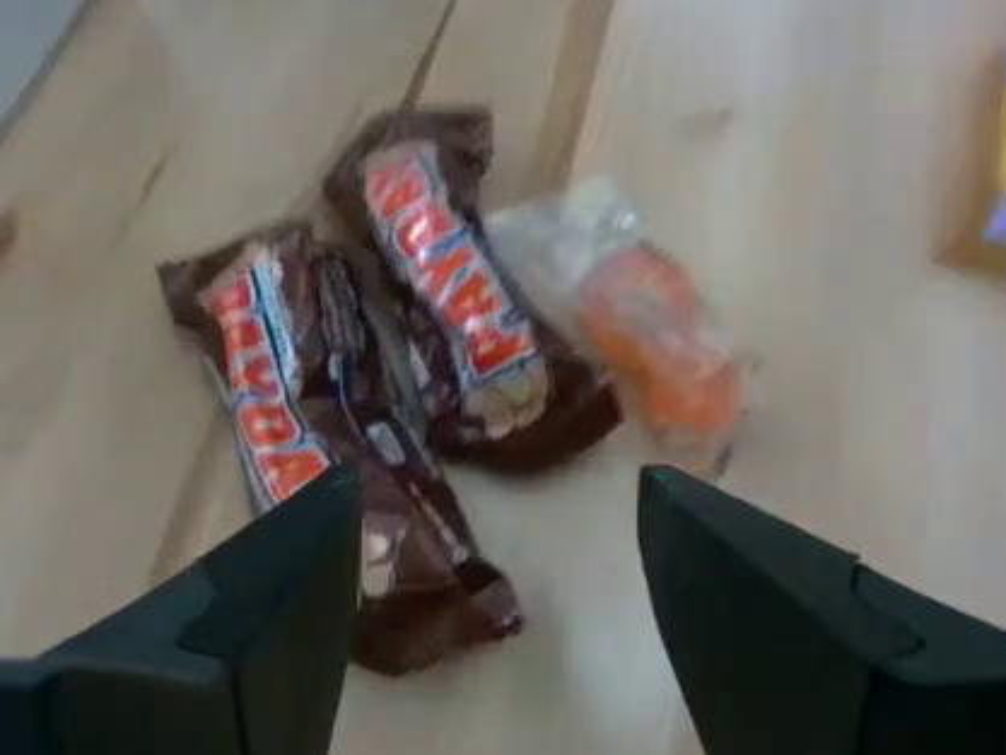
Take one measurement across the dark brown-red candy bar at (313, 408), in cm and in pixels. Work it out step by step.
Physical span ~ 9.3 cm
Opposite edges: (231, 244), (440, 660)
Span in pixels = sqrt((440 - 231)**2 + (660 - 244)**2) = 466 px
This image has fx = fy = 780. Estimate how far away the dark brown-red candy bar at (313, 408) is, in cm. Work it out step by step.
Depth = focal length * physical span / span in pixels = 780 * 9.3 / 466 = 15.6 cm
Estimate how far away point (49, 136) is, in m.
0.200
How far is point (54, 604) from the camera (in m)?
0.149
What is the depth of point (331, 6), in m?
0.221
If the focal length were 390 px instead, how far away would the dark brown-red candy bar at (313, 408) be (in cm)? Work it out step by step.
Depth = focal length * physical span / span in pixels = 390 * 9.3 / 466 = 7.8 cm
